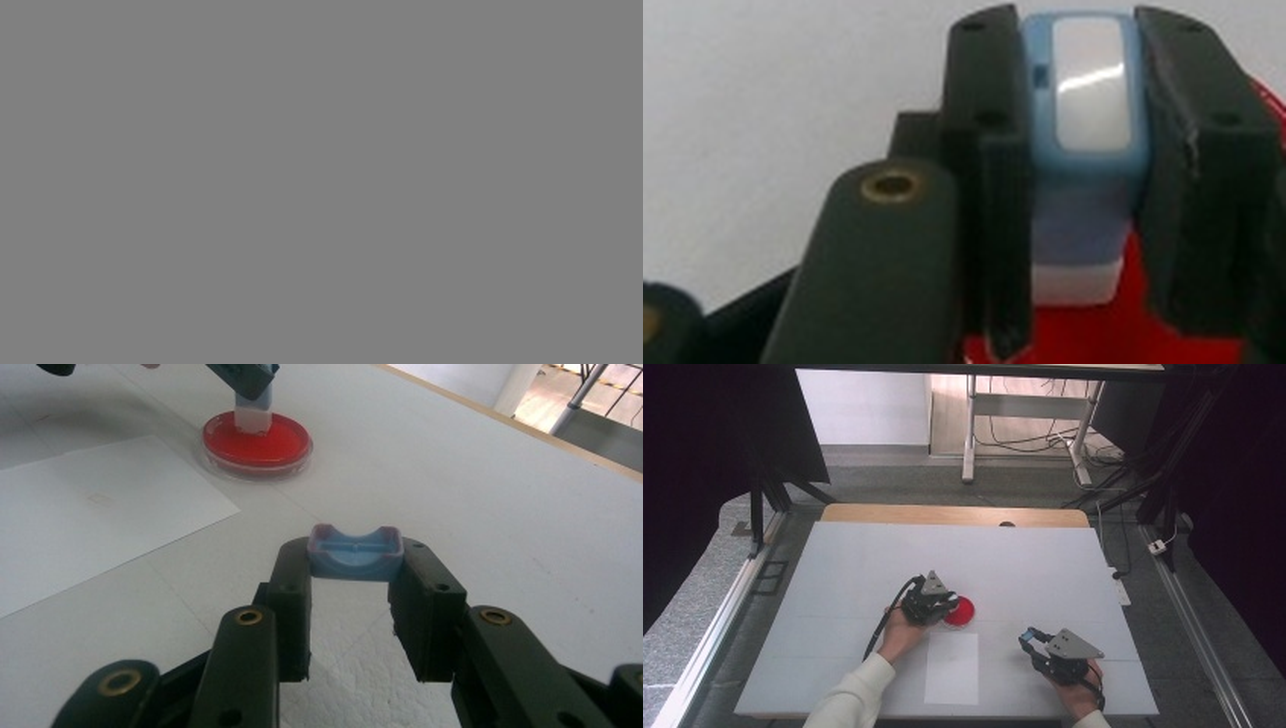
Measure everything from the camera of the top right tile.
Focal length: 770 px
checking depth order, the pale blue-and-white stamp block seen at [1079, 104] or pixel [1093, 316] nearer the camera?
The pale blue-and-white stamp block seen at [1079, 104].
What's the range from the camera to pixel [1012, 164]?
7.9 cm.
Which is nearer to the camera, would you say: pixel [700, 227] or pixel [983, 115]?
Pixel [983, 115].
